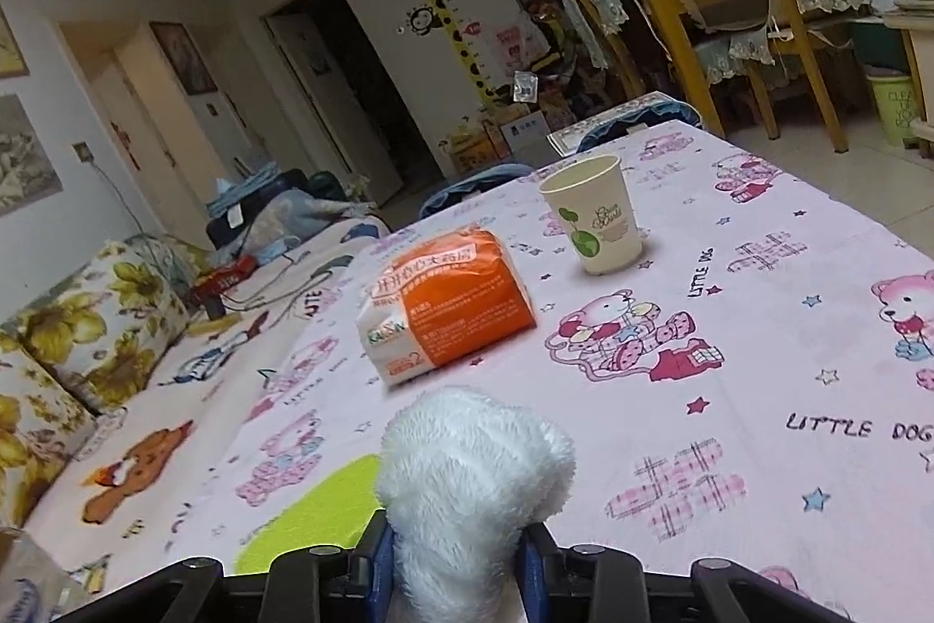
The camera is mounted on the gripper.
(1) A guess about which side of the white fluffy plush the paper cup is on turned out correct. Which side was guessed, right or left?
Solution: right
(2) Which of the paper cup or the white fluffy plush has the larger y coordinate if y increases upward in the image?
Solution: the paper cup
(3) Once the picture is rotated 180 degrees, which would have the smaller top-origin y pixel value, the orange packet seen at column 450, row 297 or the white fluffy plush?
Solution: the white fluffy plush
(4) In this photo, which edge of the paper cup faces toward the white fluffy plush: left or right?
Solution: left
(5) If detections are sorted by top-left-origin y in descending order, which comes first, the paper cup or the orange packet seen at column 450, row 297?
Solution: the orange packet
